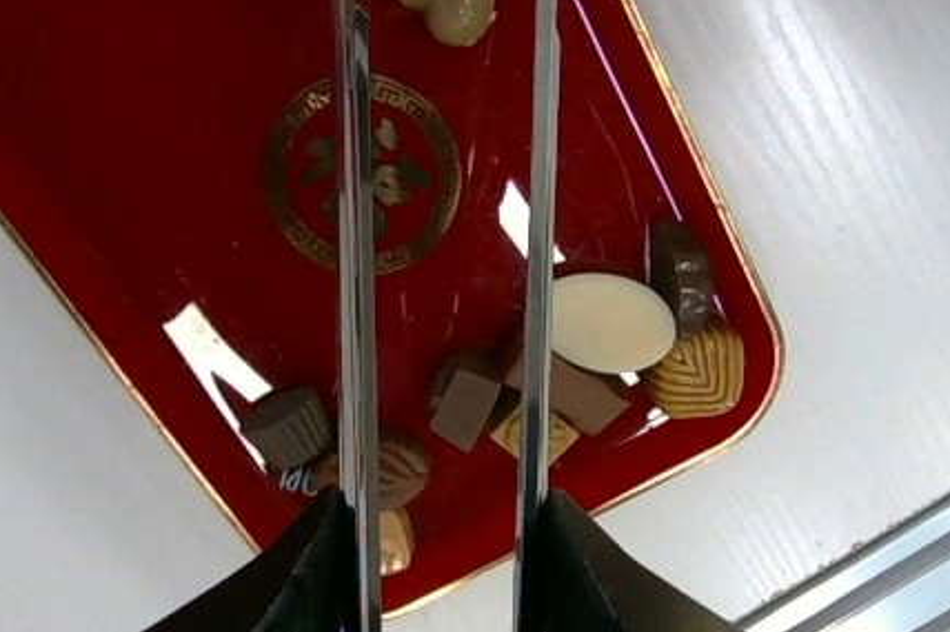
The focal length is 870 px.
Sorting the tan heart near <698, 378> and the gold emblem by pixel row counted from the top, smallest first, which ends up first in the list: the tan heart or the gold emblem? the gold emblem
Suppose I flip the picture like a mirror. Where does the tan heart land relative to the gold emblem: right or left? left
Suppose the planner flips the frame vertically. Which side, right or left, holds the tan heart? right
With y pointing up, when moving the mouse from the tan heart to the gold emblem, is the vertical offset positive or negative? positive
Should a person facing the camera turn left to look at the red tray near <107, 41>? no
